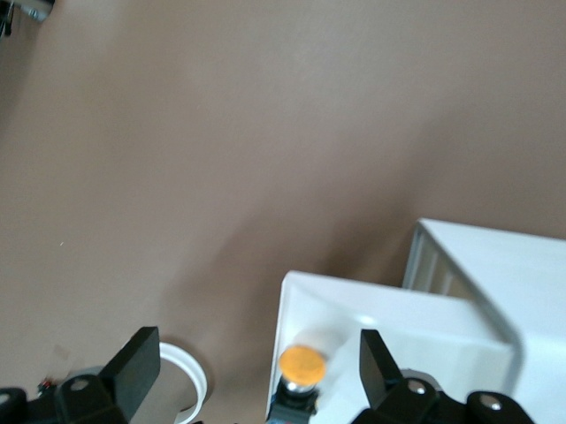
(1) between point (165,216) and point (357,369) which is further from camera
Use a full sentence.
Solution: Comparing point (357,369) and point (165,216), the more distant object is point (165,216).
(2) Compute the depth of point (380,155) in camera coordinates. Use a full sentence.
Solution: Point (380,155) is at a depth of 45.2cm.
(3) Depth of point (347,151) from the viewer? Use a full sentence.
Solution: Point (347,151) has a depth from the camera of 45.6cm.
(4) Give the depth of point (26,109) relative to the camera. Use a full sentence.
Solution: Point (26,109) appears at a camera distance of 50.0cm.
